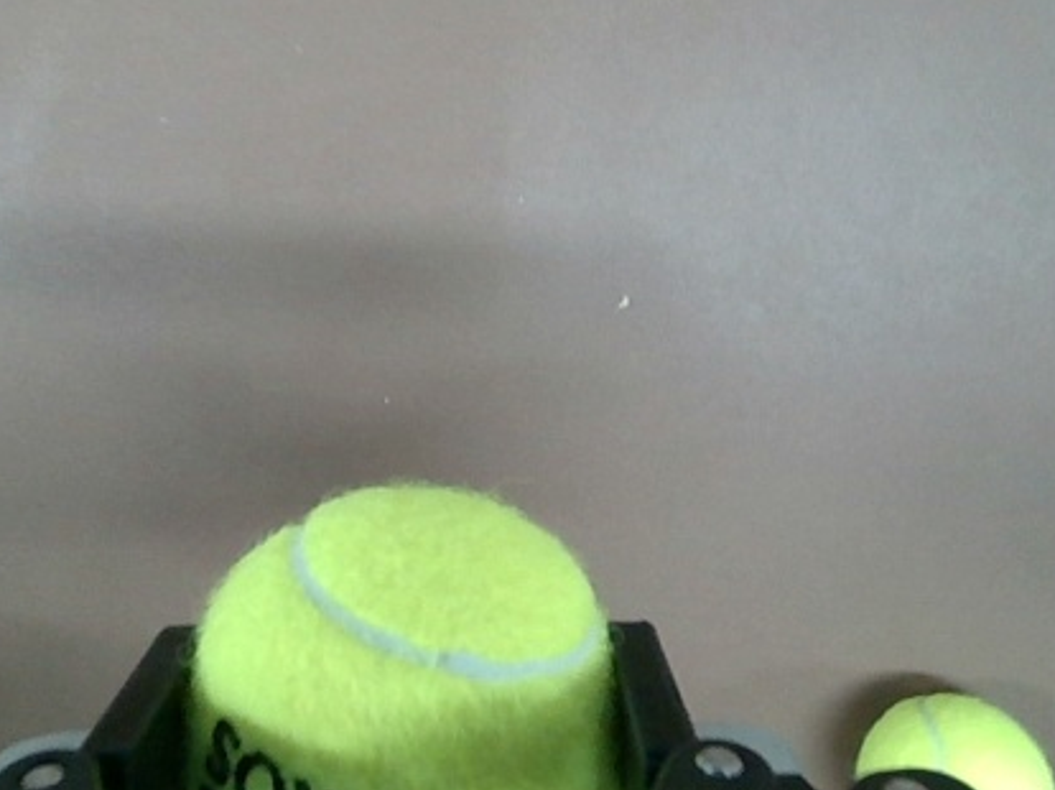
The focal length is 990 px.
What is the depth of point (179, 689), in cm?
13.7
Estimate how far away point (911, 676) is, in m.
0.40
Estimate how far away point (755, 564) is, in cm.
40.6
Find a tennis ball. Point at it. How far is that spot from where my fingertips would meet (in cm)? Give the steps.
Where the fingertips would meet: pixel (407, 663), depth ≈ 16.4 cm
Tennis ball: pixel (401, 668), depth ≈ 12.1 cm
Forward = object depth - fingertip depth = 12.1 - 16.4 = -4.3 cm
Right of the fingertips ≈ 0.2 cm
Down from the fingertips ≈ -1.5 cm
Straight-line distance = √(forward² + right² + down²) = √((-4.3)² + 0.2² + (-1.5)²) = 4.6 cm
